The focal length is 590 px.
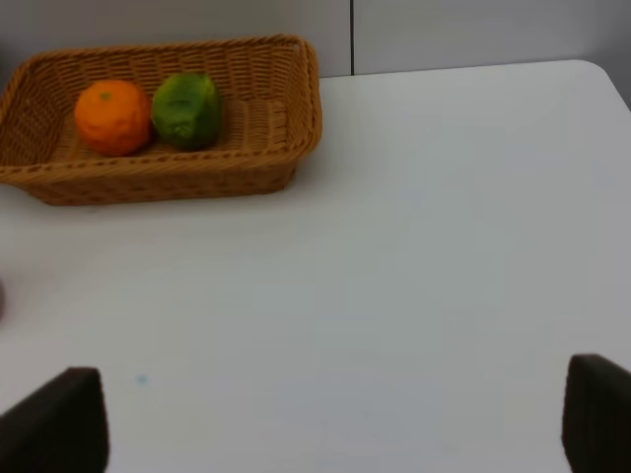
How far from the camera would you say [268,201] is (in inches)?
21.08

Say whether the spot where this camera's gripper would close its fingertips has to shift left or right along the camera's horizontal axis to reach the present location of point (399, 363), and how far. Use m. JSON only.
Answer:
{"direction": "right", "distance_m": 0.055}

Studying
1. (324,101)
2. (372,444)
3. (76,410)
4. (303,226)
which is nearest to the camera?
(76,410)

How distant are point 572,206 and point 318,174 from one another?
0.22m

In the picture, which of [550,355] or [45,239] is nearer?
[550,355]

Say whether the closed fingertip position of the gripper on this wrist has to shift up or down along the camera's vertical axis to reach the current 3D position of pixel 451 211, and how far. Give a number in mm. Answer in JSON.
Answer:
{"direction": "up", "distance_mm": 56}

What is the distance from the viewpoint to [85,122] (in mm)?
533

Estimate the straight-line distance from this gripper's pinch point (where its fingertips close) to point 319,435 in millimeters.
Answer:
281

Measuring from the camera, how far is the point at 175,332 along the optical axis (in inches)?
17.59

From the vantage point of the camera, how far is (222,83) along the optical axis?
0.61 meters

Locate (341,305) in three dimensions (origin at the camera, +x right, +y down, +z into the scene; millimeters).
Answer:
(21, 49, 451)

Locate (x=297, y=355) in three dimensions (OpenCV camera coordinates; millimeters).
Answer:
(-12, 82, 426)

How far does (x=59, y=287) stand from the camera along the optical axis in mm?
486

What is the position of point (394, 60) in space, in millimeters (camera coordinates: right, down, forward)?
(87, -195, 646)

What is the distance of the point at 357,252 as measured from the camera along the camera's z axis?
486 millimetres

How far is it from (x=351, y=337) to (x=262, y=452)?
102 mm

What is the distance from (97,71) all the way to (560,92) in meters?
0.47

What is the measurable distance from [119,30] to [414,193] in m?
0.35

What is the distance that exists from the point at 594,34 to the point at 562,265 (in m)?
0.30

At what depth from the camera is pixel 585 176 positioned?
0.53 m

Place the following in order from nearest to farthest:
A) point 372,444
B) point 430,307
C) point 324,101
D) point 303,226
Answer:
point 372,444 < point 430,307 < point 303,226 < point 324,101

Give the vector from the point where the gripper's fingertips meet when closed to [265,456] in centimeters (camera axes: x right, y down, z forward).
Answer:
(-3.5, 10.6, 25.8)

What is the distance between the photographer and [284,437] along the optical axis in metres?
0.39

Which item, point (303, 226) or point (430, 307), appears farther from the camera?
point (303, 226)

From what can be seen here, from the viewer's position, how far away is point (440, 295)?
45.1 cm

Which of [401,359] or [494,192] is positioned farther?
[494,192]

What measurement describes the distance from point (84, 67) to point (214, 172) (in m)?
0.22
